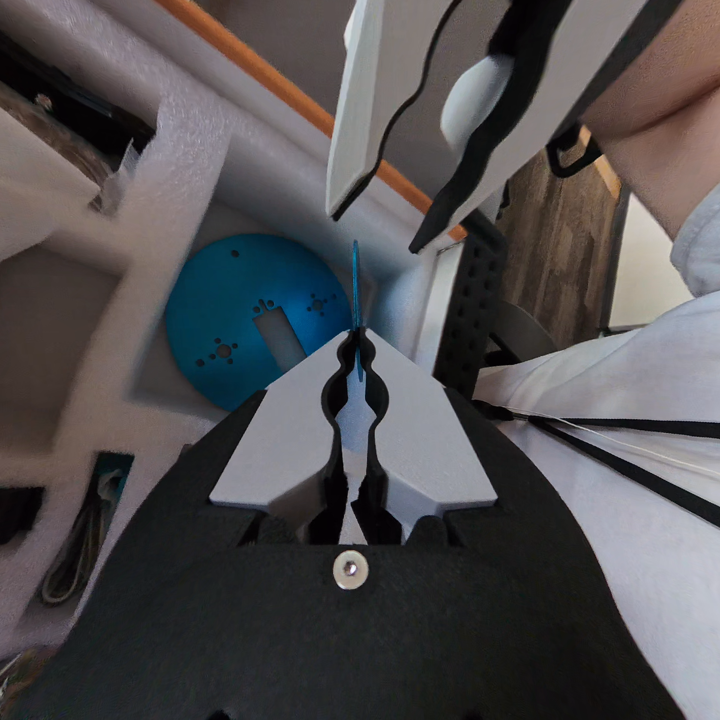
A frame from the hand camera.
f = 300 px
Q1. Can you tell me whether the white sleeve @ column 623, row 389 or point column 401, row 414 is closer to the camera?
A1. Point column 401, row 414

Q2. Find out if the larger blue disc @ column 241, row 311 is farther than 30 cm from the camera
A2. No

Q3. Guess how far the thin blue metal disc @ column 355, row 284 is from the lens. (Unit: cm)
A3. Around 14.0 cm

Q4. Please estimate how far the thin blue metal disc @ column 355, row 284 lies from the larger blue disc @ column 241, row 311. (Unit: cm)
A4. Around 8.6 cm

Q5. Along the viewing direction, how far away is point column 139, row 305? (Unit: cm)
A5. Around 11.5 cm

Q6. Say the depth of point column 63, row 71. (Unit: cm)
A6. Around 11.3 cm

